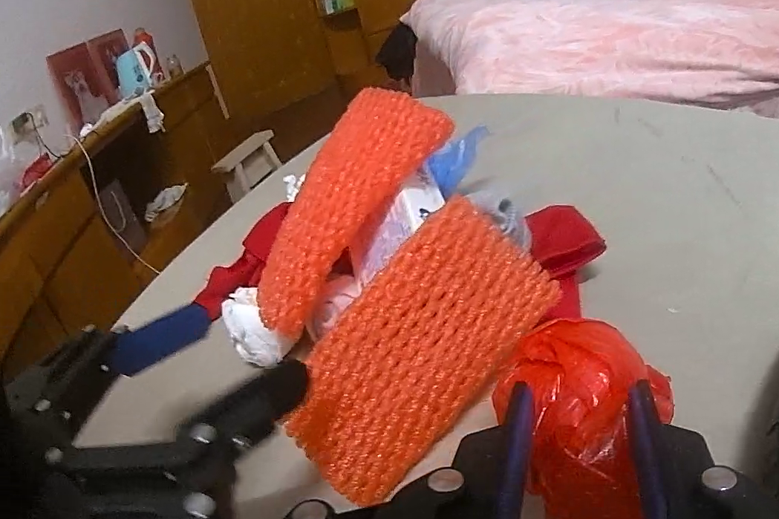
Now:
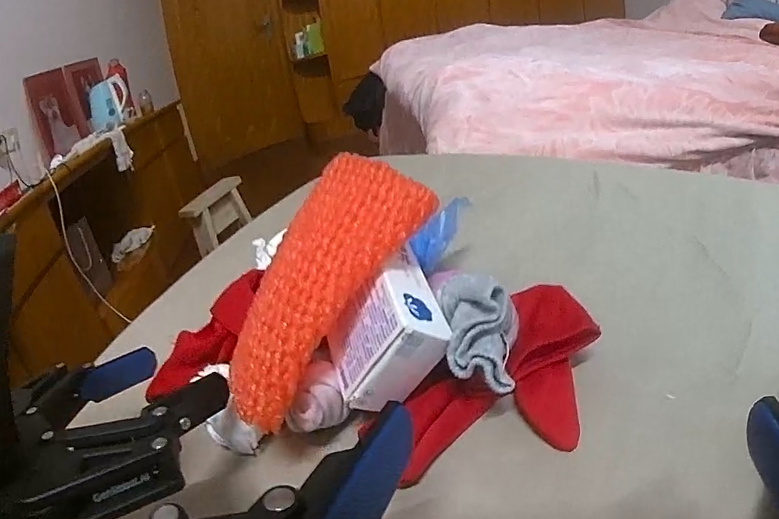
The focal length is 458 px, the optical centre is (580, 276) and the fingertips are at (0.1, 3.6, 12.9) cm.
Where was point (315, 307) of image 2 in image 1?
[336, 220]
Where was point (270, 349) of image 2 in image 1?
[294, 261]
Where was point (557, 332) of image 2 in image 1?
[564, 246]
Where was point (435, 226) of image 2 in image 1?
[454, 153]
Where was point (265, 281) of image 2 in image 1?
[293, 206]
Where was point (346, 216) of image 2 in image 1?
[368, 141]
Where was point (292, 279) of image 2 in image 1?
[316, 199]
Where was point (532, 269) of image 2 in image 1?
[549, 196]
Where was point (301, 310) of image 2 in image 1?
[324, 224]
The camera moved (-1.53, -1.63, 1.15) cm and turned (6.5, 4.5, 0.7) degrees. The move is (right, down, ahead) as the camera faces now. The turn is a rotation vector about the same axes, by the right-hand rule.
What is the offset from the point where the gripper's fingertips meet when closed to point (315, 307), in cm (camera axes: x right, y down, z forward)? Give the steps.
Same point in image 1: (336, 220)
Lens distortion: too large to triangulate
Estimated depth ≈ 17.3 cm
Right of the camera ≈ -11.4 cm
Down from the camera ≈ 1.3 cm
Offset = (right, down, depth) − fingertips = (-11.4, 1.3, 17.3) − (0.1, 3.6, 12.9) = (-11.5, -2.3, 4.4) cm
Between the fingers? no
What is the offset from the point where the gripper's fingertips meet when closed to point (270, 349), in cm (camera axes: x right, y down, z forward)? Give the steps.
Same point in image 1: (294, 261)
Lens distortion: too large to triangulate
Estimated depth ≈ 16.6 cm
Right of the camera ≈ -13.7 cm
Down from the camera ≈ 3.2 cm
Offset = (right, down, depth) − fingertips = (-13.7, 3.2, 16.6) − (0.1, 3.6, 12.9) = (-13.8, -0.4, 3.7) cm
Between the fingers? no
